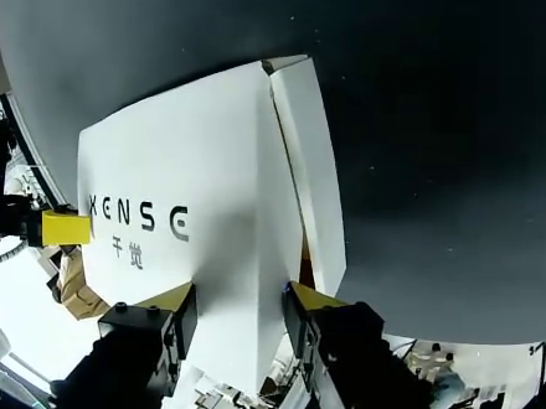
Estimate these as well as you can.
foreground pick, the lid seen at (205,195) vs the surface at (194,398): the lid seen at (205,195)
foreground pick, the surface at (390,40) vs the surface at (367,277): the surface at (390,40)
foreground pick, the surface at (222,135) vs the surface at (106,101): the surface at (222,135)
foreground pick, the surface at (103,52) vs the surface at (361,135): the surface at (361,135)
